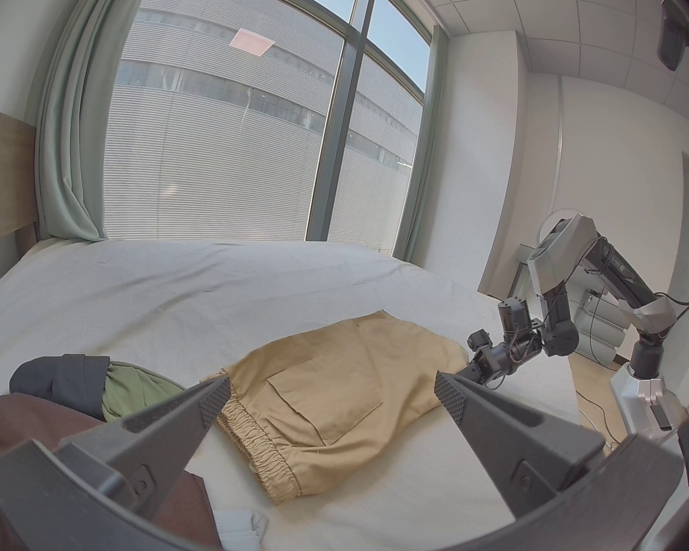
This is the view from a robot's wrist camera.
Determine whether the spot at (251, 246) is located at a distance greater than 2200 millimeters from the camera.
No.
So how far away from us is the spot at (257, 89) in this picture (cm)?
Estimated at 96.1 centimeters.
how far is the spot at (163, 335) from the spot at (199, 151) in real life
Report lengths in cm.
Best guess: 105.8 centimeters.
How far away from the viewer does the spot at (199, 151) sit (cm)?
I'd say 90.0 centimeters.
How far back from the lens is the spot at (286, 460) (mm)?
Approximately 167 millimeters.
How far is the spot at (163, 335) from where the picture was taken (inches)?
Approximately 12.0 inches.
